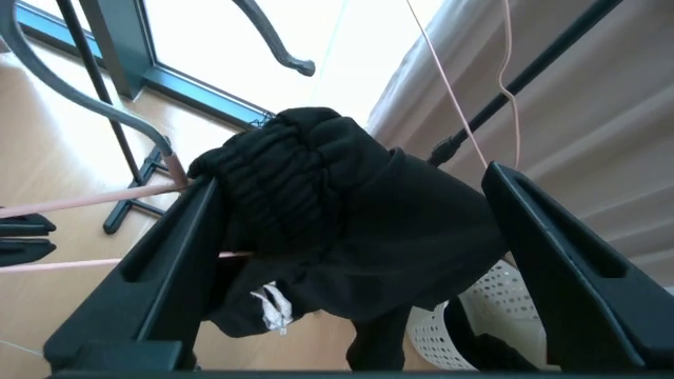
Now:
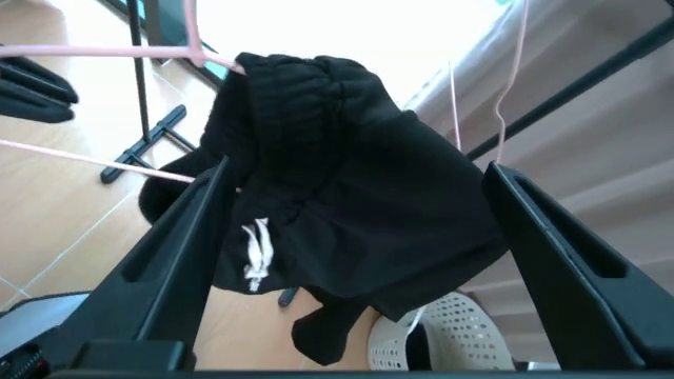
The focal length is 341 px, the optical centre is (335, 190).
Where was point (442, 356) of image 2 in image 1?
[480, 316]
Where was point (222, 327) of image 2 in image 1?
[262, 344]
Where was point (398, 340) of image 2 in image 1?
[435, 316]
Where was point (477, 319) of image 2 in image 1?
[508, 274]
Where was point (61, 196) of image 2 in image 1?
[70, 257]
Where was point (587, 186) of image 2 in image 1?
[594, 124]
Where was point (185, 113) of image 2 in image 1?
[169, 142]
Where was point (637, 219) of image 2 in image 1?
[652, 145]
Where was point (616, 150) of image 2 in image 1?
[618, 81]
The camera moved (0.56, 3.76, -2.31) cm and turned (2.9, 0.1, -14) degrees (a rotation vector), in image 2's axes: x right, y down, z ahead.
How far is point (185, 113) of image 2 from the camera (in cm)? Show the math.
In image 1: (169, 142)
Lens distortion: small
With the camera's turn undone = (169, 142) rotated by (-2.9, -0.1, 14) degrees = (184, 121)
Shift in y = 121 − 113 = 8 px, too small to triangulate
Estimated depth ≈ 133.5 cm
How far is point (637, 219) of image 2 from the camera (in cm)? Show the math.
In image 1: (652, 145)
Lens distortion: small
With the camera's turn undone = (652, 145) rotated by (-2.9, -0.1, 14) degrees = (650, 240)
Shift in y = 240 − 219 = 21 px
Pixels from centre = 240 − 190 = 50 px
Depth = (focal length × move down − pixels from centre × move ahead) ÷ shift = (341 × 3.76 − 50 × (-2.31)) ÷ 21 = (1282.16 − (-115.5)) ÷ 21 = 1397.66 ÷ 21 = 66.6 cm
